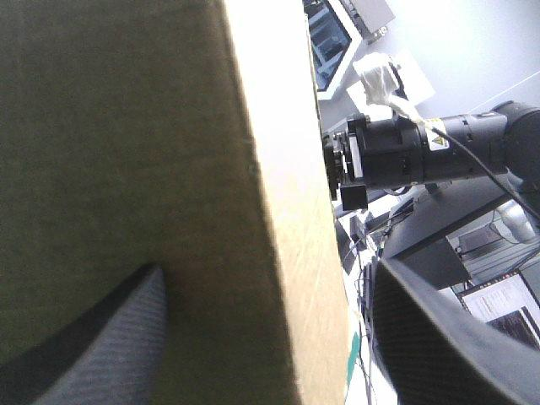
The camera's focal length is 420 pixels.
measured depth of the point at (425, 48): 2748 millimeters
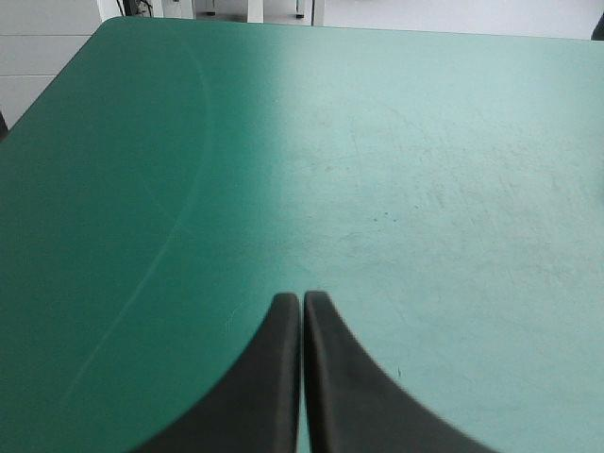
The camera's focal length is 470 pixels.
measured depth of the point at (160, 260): 353 millimeters
